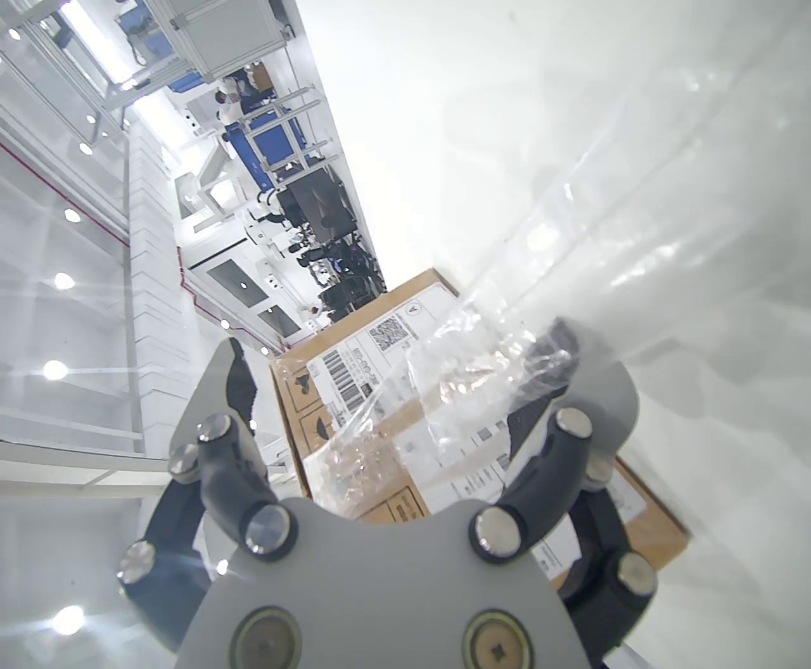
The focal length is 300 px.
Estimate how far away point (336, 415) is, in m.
0.20
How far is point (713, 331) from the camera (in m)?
0.07
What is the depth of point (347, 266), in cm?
502.4
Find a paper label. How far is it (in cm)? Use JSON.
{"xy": [344, 375], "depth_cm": 21.7}
